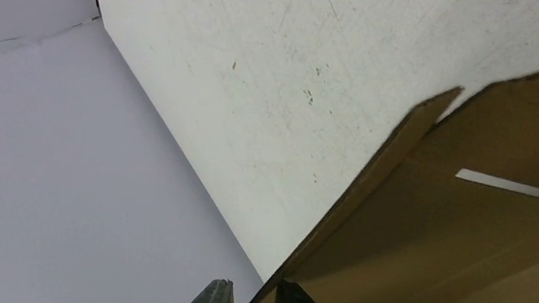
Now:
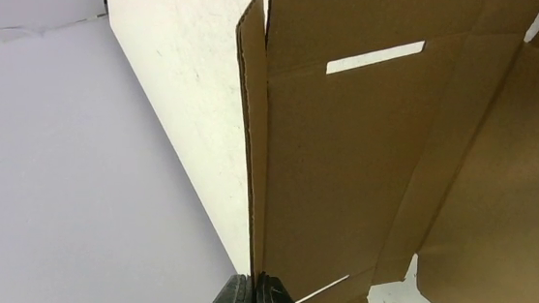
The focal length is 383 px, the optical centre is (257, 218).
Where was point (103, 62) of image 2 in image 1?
[101, 65]
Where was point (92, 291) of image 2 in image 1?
[109, 291]
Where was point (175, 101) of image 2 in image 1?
[174, 96]
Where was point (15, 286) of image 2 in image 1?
[36, 290]
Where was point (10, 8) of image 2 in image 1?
[7, 20]
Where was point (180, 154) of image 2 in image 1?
[184, 149]
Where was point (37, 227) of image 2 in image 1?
[51, 231]
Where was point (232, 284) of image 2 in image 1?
on the gripper
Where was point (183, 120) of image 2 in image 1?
[183, 115]
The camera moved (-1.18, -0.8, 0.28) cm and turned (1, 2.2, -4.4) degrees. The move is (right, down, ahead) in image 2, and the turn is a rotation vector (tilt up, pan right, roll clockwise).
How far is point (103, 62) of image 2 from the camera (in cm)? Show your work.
Same point in image 1: (101, 65)
Lens distortion: small
With the camera's turn undone = (101, 65) rotated by (-1, -2.2, 4.4) degrees = (97, 58)
Parallax in x = 97 − 103 = -6 px, too small to triangulate
Depth ≈ 74.4 cm
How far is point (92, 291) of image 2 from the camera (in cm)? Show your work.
Same point in image 1: (109, 291)
Lens distortion: small
With the camera's turn undone = (109, 291) rotated by (-1, -2.2, 4.4) degrees = (86, 287)
Parallax in x = 86 − 92 = -6 px, too small to triangulate
Depth ≈ 68.4 cm
